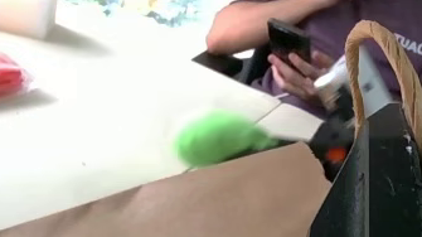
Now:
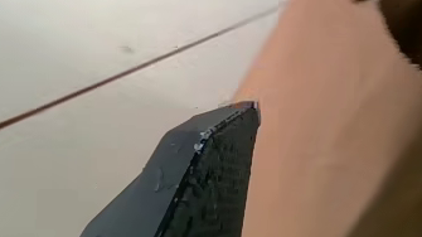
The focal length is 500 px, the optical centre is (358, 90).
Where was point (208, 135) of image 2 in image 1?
on the gripper
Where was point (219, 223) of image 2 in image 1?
on the gripper
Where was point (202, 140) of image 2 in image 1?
on the gripper
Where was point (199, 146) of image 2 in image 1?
on the gripper
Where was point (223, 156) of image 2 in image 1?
on the gripper
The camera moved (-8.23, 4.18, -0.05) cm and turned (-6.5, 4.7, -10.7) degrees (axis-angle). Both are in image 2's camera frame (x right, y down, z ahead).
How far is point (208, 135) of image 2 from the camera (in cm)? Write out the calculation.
Match in image 1: it moves with the camera, so can't triangulate
Depth by eye ≈ 7.6 cm
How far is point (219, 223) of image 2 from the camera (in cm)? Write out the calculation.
Match in image 1: it moves with the camera, so can't triangulate
Depth by eye ≈ 7.8 cm
